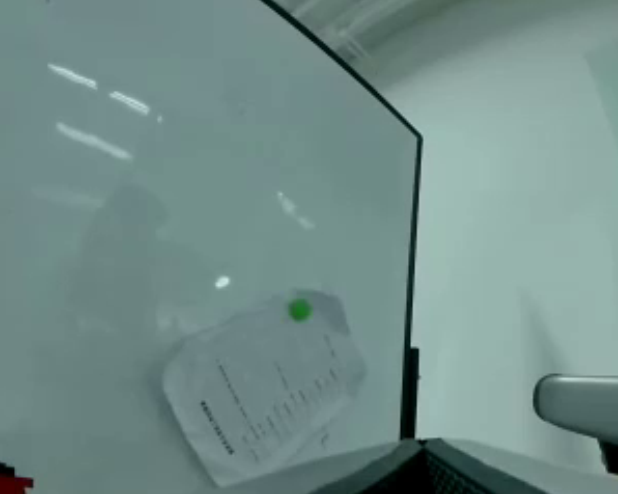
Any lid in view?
nope
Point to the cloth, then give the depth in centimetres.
The camera can't see the cloth from here.
